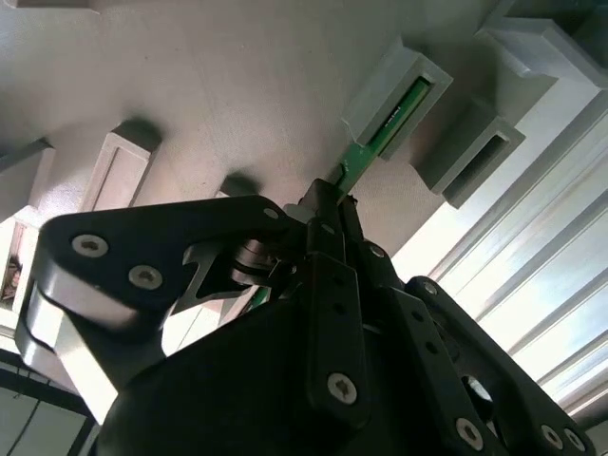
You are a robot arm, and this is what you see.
camera proximity the ram stick seen at 385,128 vs the spot at pixel 556,138	the ram stick seen at 385,128
the spot at pixel 34,28 or the spot at pixel 439,350 in front	the spot at pixel 439,350
depth to the spot at pixel 457,94	14.7 cm
closer one (the spot at pixel 403,315, the spot at pixel 372,34)	the spot at pixel 403,315
measured depth of the spot at pixel 75,62	14.0 cm
the ram stick seen at 385,128 / the spot at pixel 34,28 distance	13.1 cm
